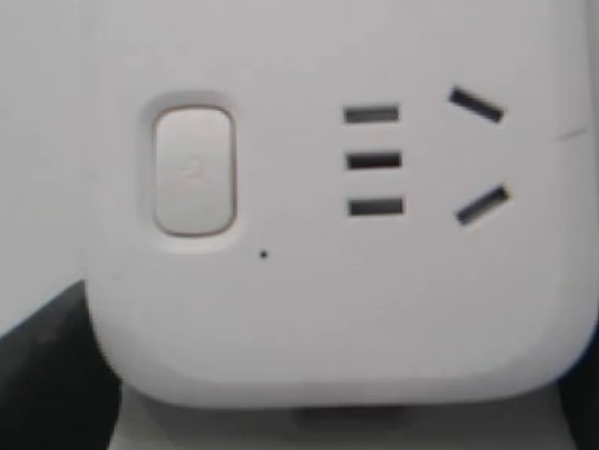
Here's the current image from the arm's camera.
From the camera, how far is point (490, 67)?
95 millimetres
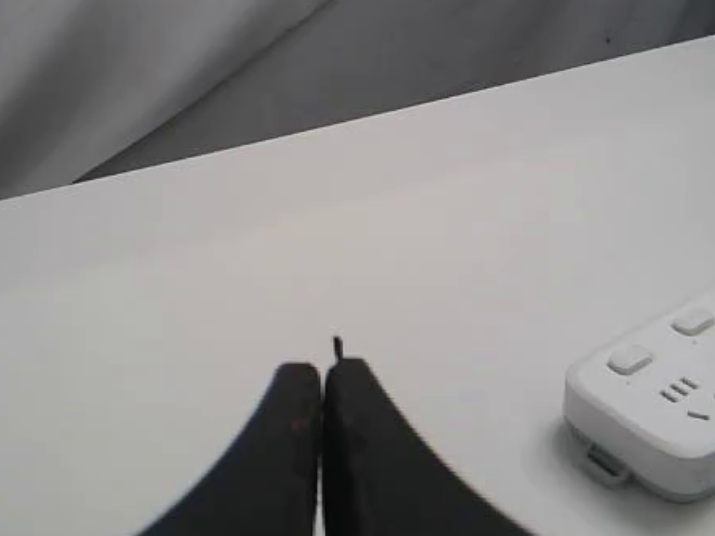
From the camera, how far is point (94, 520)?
359 millimetres
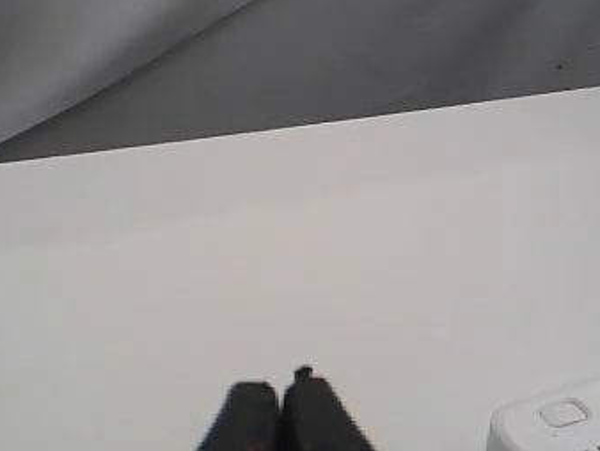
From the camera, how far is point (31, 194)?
614 millimetres
